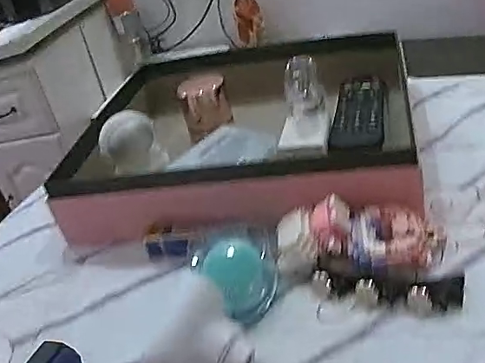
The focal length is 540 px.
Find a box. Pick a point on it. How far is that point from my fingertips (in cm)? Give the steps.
Where the fingertips would meet: pixel (307, 345), depth ≈ 12.9 cm
Box: pixel (98, 208), depth ≈ 38.3 cm
Forward = object depth - fingertip depth = 38.3 - 12.9 = 25.4 cm
Right of the fingertips ≈ -15.5 cm
Down from the fingertips ≈ -2.9 cm
Straight-line distance = √(forward² + right² + down²) = √(25.4² + (-15.5)² + (-2.9)²) = 29.9 cm
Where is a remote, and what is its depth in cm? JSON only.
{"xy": [358, 122], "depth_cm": 44.7}
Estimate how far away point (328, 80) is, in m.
0.548
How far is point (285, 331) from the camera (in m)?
0.304
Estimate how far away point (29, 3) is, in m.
1.234
